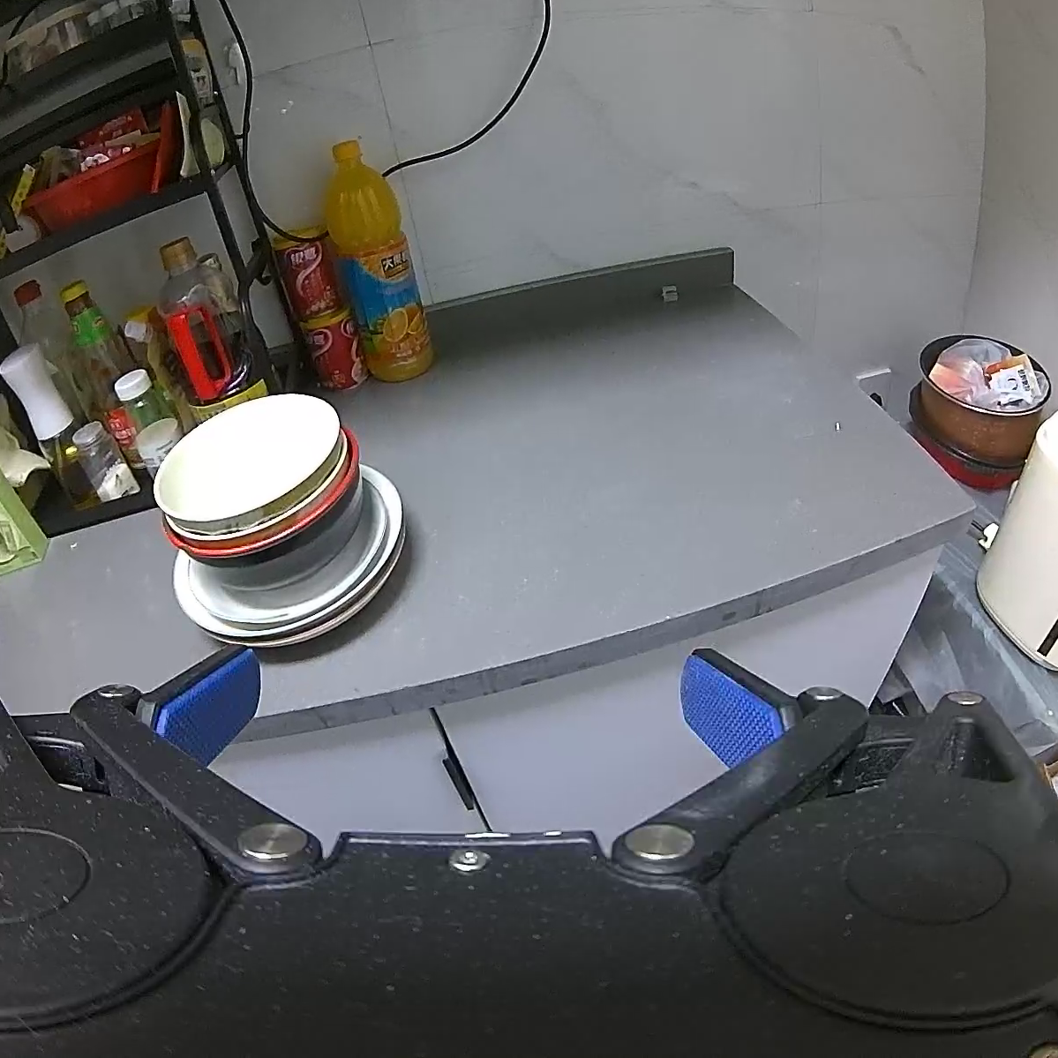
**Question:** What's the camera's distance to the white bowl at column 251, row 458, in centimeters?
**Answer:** 46.6

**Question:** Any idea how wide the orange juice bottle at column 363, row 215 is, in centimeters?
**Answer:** 7.7

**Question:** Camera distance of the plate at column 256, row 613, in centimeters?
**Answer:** 44.6

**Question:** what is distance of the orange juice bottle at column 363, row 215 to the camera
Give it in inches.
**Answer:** 24.1

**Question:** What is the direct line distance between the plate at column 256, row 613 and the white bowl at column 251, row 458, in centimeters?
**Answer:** 11.4

